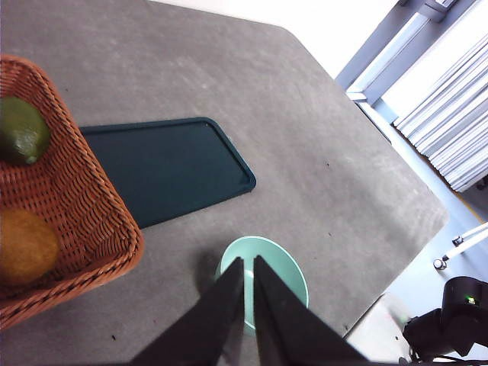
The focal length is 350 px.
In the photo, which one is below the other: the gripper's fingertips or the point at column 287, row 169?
The gripper's fingertips

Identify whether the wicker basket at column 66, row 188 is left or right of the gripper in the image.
Left

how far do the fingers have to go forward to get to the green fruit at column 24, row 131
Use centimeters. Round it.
Around 24 cm

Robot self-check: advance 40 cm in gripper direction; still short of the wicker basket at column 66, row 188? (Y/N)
N

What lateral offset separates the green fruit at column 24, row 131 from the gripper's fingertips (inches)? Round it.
9 in to the left

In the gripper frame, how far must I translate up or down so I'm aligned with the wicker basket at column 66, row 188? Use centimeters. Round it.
7 cm down

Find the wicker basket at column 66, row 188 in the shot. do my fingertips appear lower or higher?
Lower

